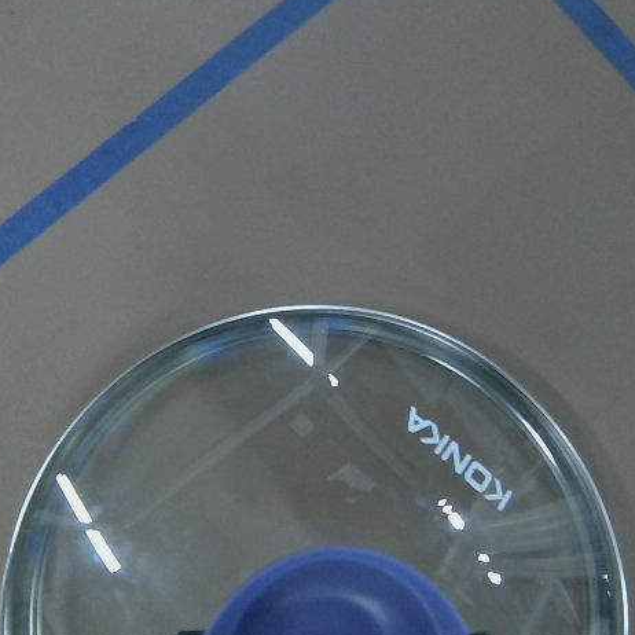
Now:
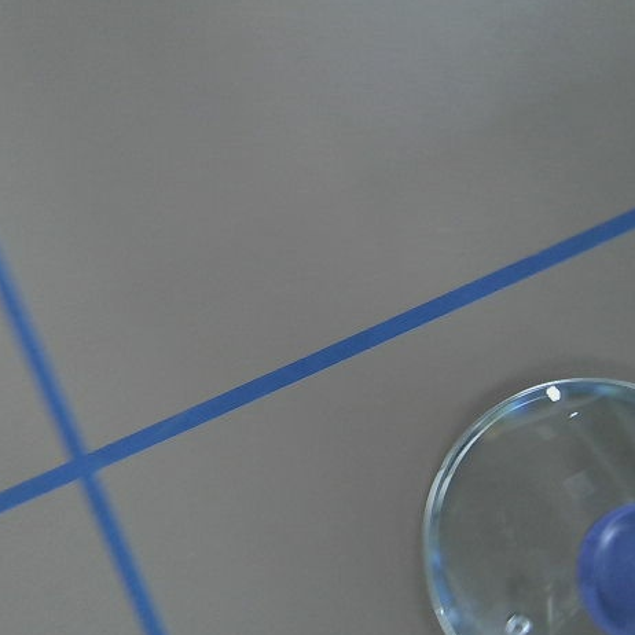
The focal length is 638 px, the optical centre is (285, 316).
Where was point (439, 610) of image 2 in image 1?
out of view
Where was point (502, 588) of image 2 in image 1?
out of view
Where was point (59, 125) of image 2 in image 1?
out of view
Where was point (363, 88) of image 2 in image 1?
out of view
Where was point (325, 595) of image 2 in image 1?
out of view
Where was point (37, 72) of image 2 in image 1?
out of view
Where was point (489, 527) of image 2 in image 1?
[150, 604]
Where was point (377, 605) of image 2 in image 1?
out of view
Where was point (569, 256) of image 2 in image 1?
[188, 109]
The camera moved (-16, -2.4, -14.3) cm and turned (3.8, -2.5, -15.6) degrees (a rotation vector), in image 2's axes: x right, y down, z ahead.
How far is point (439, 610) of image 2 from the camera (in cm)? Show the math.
Match in image 1: out of view, so can't triangulate
Depth: about 32.5 cm
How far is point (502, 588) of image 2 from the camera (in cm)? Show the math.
Match in image 1: out of view, so can't triangulate
Depth: about 32.4 cm
